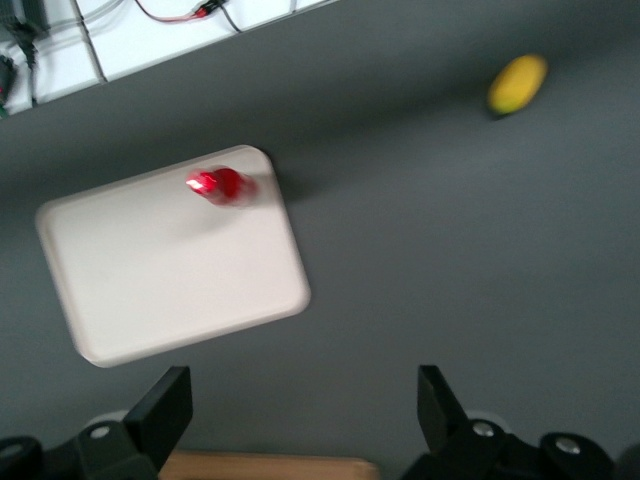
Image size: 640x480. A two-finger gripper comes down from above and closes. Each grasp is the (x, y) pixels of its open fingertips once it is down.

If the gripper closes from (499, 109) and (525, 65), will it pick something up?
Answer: No

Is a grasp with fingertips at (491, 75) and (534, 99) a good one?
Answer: Yes

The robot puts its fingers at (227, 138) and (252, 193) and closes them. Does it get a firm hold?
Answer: No

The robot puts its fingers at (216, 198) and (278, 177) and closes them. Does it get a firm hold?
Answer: No

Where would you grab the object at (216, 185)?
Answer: [[206, 156], [233, 212]]

